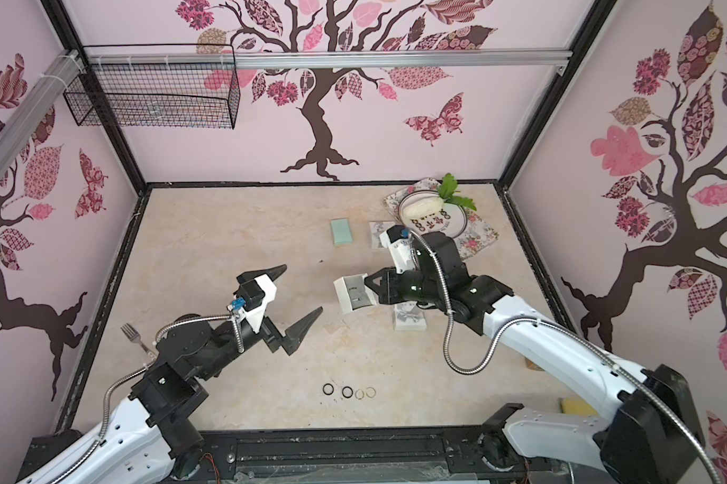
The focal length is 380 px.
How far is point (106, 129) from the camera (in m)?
1.054
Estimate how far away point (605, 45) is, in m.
0.882
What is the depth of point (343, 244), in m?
1.059
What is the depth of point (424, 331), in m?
0.909
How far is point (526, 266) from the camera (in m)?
1.036
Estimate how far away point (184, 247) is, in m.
1.087
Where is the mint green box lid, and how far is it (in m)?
(341, 234), 1.074 m
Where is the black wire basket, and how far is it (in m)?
(170, 86), 0.969 m
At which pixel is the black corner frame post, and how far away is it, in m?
(567, 77), 0.967 m
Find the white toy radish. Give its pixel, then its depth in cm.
(446, 188), 116.8 cm
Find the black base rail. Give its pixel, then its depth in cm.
(425, 454), 76.3 cm
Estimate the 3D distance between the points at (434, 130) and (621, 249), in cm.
55.2
